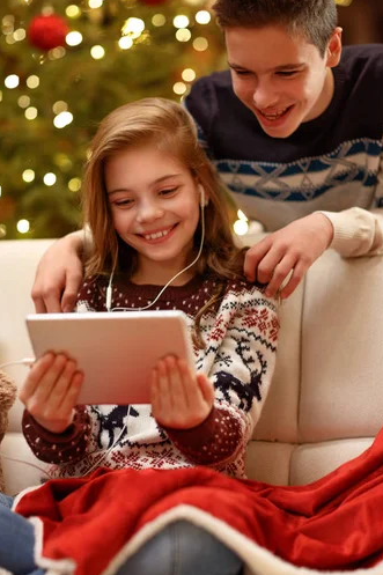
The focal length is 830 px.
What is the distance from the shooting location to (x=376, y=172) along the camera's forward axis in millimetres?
1704

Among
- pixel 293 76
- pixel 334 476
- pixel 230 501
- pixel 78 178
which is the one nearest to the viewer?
pixel 230 501

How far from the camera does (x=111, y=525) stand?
1.02m

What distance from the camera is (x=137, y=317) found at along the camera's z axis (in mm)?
1098

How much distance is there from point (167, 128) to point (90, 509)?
2.47ft

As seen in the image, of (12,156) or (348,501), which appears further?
(12,156)

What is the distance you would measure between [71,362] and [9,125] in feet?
6.01

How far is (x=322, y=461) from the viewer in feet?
4.94

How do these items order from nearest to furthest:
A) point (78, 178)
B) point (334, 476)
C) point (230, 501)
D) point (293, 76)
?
point (230, 501)
point (334, 476)
point (293, 76)
point (78, 178)

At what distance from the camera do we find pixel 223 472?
4.56 feet

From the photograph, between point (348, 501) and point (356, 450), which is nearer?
point (348, 501)

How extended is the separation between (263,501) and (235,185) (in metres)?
0.78

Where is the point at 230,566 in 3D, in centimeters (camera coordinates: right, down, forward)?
(5, 36, 105)

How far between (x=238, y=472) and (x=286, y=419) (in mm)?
207

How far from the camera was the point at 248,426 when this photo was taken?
54.1 inches

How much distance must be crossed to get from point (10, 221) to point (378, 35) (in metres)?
2.25

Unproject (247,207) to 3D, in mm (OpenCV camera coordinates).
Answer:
(122, -175, 1837)

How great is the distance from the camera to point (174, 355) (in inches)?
45.5

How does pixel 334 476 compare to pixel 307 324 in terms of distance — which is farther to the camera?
pixel 307 324

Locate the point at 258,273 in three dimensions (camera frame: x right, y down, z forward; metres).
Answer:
(0.12, -0.02, 1.49)

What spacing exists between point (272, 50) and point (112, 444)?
745mm

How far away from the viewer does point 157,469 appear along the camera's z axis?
129 cm

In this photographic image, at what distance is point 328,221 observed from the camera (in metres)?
1.51
